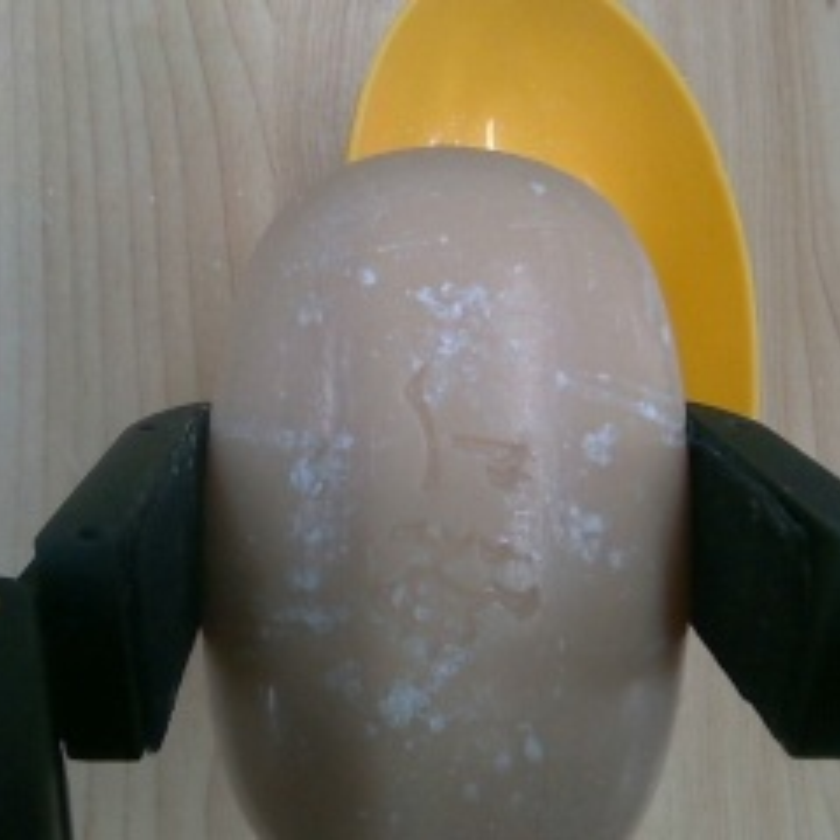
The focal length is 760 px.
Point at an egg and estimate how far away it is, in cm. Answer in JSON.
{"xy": [446, 498], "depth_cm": 7.7}
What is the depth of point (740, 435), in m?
0.087
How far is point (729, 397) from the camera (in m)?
0.181
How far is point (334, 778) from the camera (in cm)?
7.7
